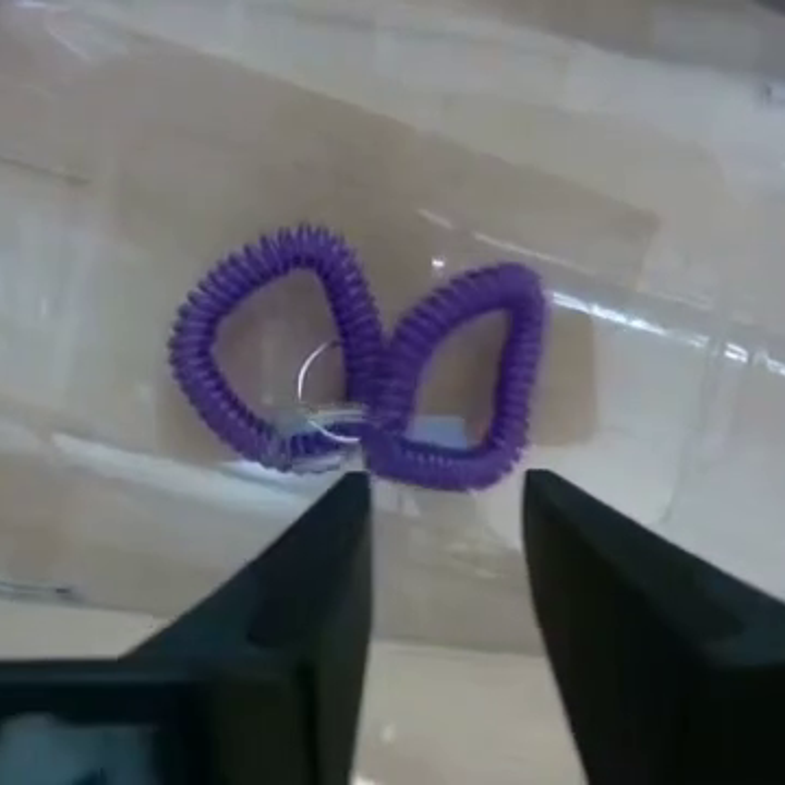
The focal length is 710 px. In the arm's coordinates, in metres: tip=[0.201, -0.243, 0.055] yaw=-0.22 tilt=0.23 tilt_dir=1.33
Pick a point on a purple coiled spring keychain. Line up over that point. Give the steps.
Purple coiled spring keychain: pixel (352, 382)
Spot straight below the gripper: (438, 441)
Gap right in the image ≈ -0.020 m
Gap up in the image ≈ 0.014 m
Image right, in the arm's axes = (cos(yaw), sin(yaw)) = (cos(-0.22), sin(-0.22)) = (0.976, -0.218)
Image up, in the arm's axes = (-sin(yaw), cos(yaw)) = (0.218, 0.976)
Move = gap right × image right + gap up × image up = -0.020 × (0.976, -0.218) + 0.014 × (0.218, 0.976) = (-0.016, 0.018) m
Target = tip + move = (0.201, -0.243) + (-0.016, 0.018) = (0.185, -0.225) m
Distance to move = √((-0.016)² + 0.018²) = 0.024 m
Lined up before moving (within 0.02 m)? 0.024 ≥ 0.02, so no
